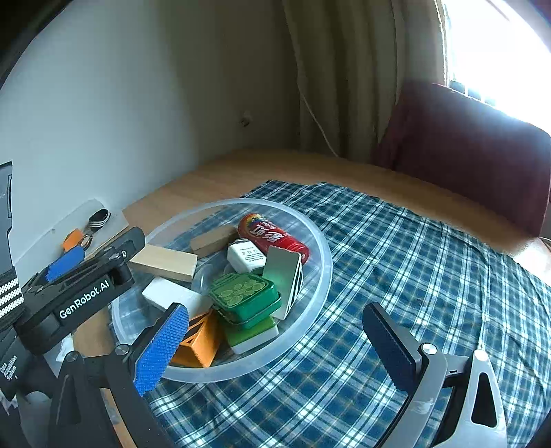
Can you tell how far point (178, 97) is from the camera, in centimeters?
It's roughly 40.8cm from the lens.

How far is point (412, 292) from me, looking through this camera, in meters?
It's about 0.171m away.

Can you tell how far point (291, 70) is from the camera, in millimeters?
About 544mm from the camera.

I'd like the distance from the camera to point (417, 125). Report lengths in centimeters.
About 37.0cm.

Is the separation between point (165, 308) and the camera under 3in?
No.

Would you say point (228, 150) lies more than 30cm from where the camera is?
Yes.

